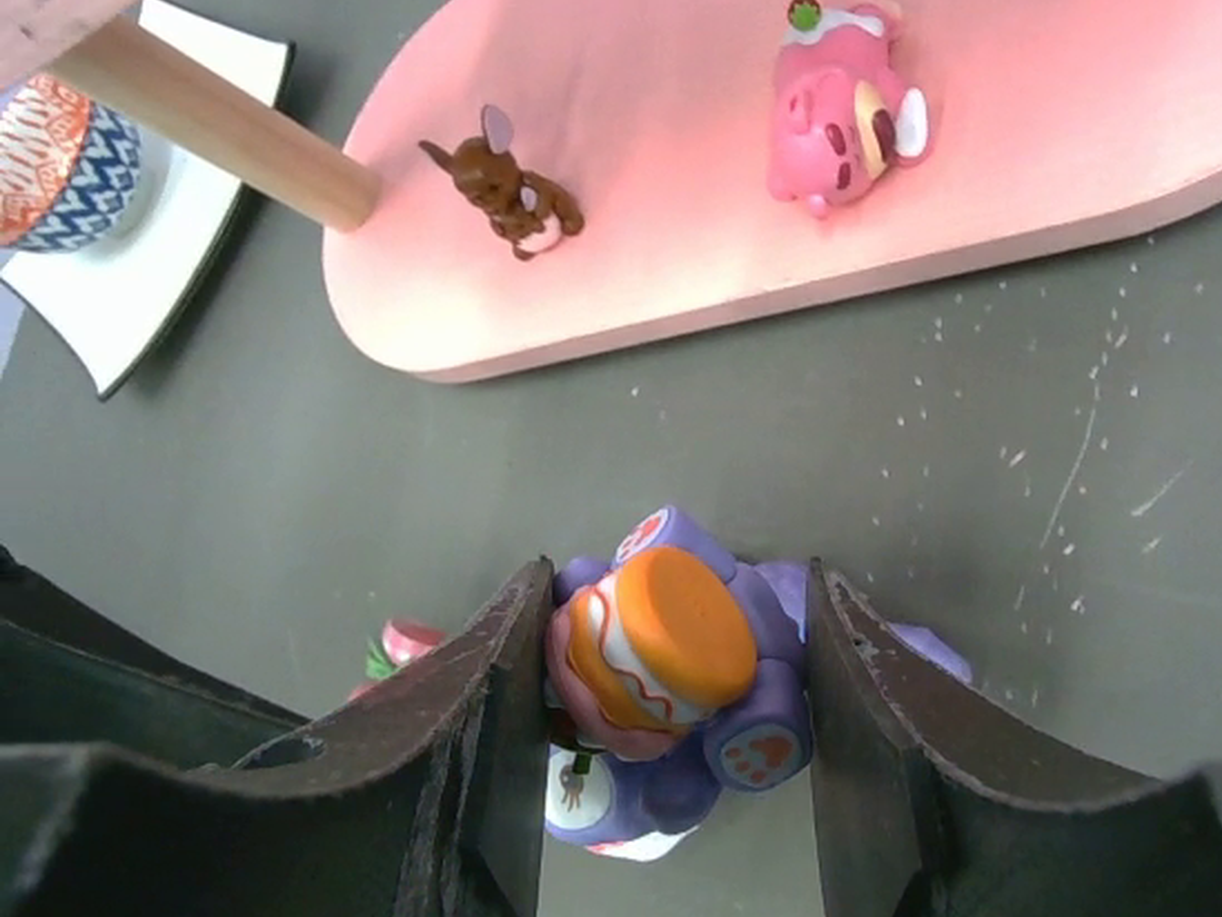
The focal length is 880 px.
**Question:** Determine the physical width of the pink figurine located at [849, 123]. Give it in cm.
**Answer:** Just about 4.1 cm.

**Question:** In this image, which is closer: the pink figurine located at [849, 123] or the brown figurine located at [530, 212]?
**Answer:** Looks like the pink figurine.

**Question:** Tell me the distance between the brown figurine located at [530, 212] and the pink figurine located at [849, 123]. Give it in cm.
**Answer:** Looks like 11.7 cm.

